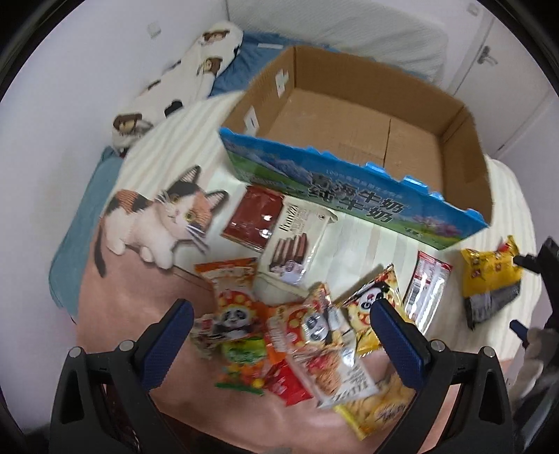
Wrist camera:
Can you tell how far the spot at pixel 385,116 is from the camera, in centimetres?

29.0

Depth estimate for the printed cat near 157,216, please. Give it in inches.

9.7

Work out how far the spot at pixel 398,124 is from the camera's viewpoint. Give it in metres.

0.285

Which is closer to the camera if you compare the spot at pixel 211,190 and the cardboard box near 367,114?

spot at pixel 211,190

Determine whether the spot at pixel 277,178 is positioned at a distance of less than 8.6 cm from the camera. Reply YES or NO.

NO.

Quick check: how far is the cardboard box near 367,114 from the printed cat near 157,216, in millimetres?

355

